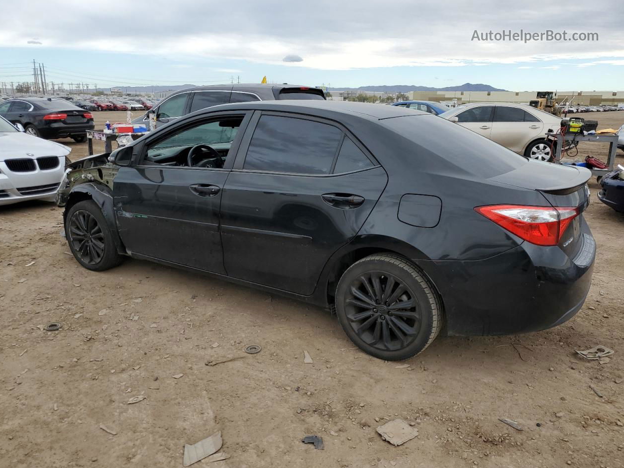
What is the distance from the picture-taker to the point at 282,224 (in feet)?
11.5

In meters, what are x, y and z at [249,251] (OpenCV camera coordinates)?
(-0.46, 0.13, 3.72)

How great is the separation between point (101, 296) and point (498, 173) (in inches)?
134

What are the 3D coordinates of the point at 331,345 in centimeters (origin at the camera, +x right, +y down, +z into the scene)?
(14, 79, 355)

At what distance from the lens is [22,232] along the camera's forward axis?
6.43 m

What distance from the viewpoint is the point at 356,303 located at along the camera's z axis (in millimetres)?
3331

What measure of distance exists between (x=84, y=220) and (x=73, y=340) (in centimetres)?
159

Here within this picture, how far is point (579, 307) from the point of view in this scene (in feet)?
10.3

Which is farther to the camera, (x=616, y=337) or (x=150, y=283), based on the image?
(x=150, y=283)

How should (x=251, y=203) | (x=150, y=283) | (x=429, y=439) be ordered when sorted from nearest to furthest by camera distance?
(x=429, y=439)
(x=251, y=203)
(x=150, y=283)

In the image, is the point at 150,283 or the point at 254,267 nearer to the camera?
the point at 254,267

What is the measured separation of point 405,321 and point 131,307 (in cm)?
231

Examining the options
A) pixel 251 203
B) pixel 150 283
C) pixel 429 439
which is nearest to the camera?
pixel 429 439

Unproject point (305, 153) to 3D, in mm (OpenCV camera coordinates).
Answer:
(-47, -564, 3516)

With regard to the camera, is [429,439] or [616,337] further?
[616,337]

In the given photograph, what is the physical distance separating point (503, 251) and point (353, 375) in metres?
1.20

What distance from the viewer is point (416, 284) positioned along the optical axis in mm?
3042

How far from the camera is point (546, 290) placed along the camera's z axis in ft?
9.34

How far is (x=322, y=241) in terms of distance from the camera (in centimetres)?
335

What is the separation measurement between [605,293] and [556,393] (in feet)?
6.20

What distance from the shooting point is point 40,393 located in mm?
2998

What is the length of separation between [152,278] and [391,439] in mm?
3004

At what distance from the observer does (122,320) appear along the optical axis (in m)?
3.96
